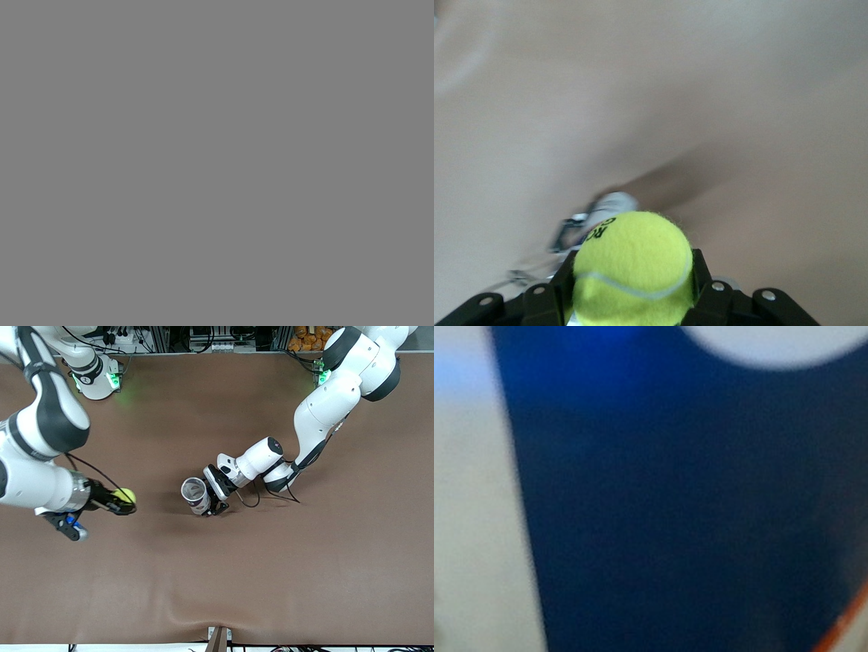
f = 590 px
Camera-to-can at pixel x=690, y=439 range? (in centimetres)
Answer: 7.4
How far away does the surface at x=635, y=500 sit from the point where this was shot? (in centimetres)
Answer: 7.7
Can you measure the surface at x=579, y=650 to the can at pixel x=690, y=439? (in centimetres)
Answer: 3.2
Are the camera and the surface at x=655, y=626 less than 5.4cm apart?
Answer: No.
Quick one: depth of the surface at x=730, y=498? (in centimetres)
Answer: 7.8
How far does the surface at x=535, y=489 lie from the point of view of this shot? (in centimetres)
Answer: 7.7
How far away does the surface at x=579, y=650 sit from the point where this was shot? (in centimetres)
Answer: 8.0
